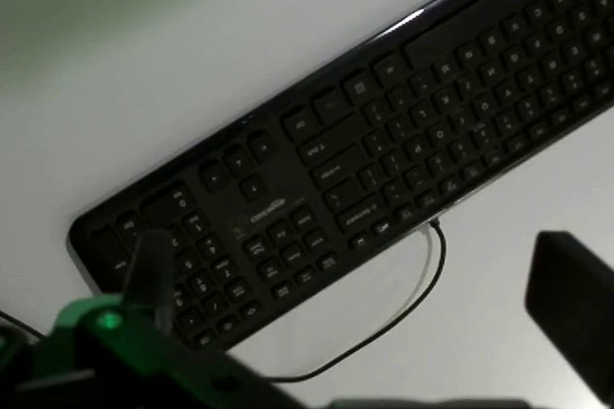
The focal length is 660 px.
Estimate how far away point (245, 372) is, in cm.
9.4
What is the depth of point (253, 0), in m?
0.432
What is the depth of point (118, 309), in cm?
11.9
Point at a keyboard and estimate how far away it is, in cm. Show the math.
Pixel: (331, 172)
Opposite edges: (336, 59), (434, 217)
Apparent size = sqrt((434 - 336)^2 + (217 - 59)^2) = 186 px
Physical size: about 13.5 cm
Depth = focal length * physical size / apparent size = 660 * 13.5 / 186 = 47.9 cm
